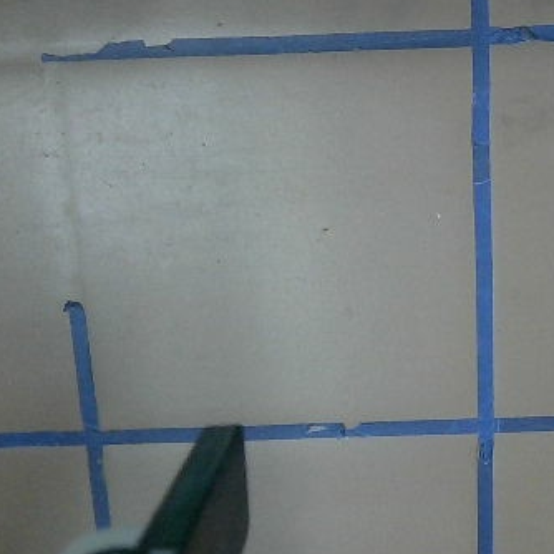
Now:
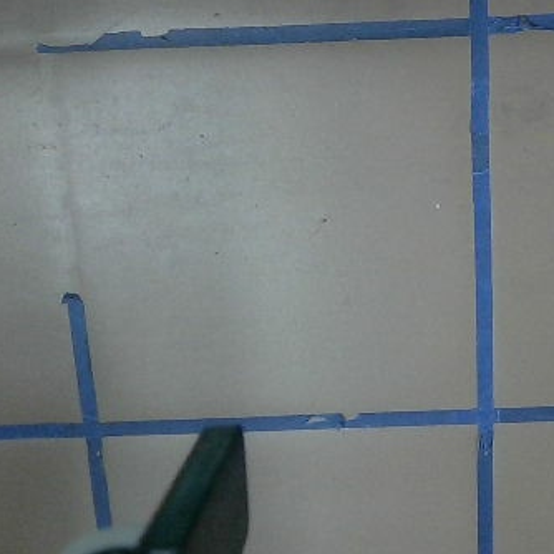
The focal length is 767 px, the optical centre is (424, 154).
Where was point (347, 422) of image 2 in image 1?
[348, 431]
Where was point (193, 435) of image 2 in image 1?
[193, 441]
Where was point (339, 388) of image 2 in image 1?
[339, 398]
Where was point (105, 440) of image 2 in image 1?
[106, 448]
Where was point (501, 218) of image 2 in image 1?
[502, 227]
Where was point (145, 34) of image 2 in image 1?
[148, 43]
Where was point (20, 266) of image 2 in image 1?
[22, 274]
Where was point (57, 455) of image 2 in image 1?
[57, 463]
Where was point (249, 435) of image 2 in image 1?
[250, 443]
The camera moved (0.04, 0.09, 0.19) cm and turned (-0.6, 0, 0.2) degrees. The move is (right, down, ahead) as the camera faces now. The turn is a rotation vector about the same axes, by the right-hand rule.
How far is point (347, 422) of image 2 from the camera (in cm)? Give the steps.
Same point in image 1: (348, 431)
Lens distortion: small
Corrected for the turn = (348, 431) rotated by (0.6, 0, -0.2) degrees = (349, 422)
Parallax in x = 349 − 347 = 2 px, too small to triangulate
Estimated depth ≈ 47.7 cm
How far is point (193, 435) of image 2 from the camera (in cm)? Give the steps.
Same point in image 1: (193, 441)
Lens distortion: small
Corrected for the turn = (193, 441) rotated by (0.6, 0, -0.2) degrees = (195, 433)
Parallax in x = 195 − 193 = 2 px, too small to triangulate
Estimated depth ≈ 47.8 cm
